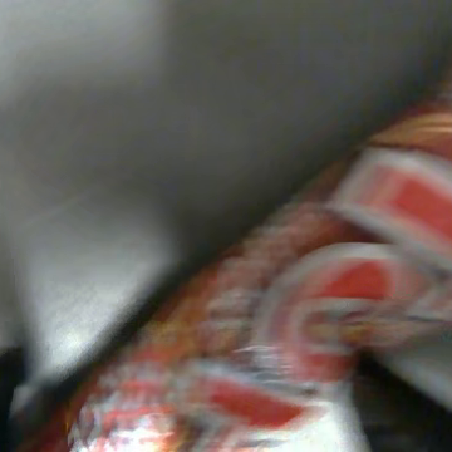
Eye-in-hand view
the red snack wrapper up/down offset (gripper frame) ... 39mm up
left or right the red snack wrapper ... right
